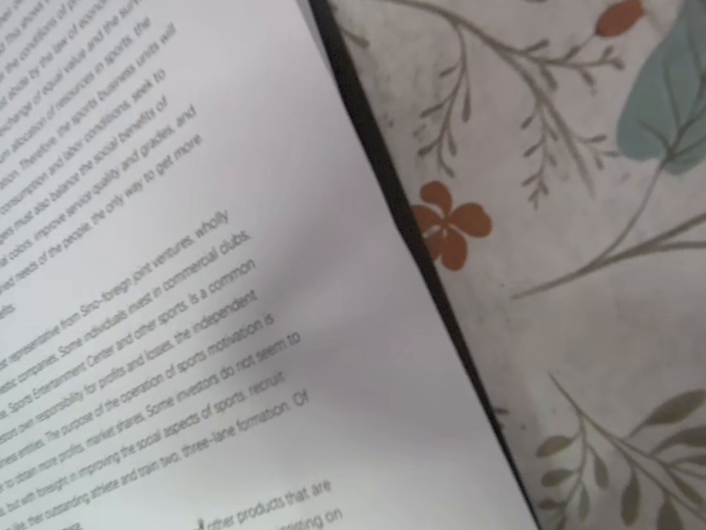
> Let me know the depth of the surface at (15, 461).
15.6 centimeters or so.
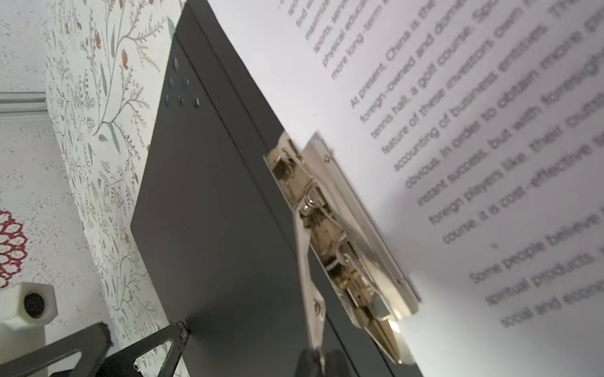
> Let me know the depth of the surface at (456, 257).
9.4 centimeters or so.
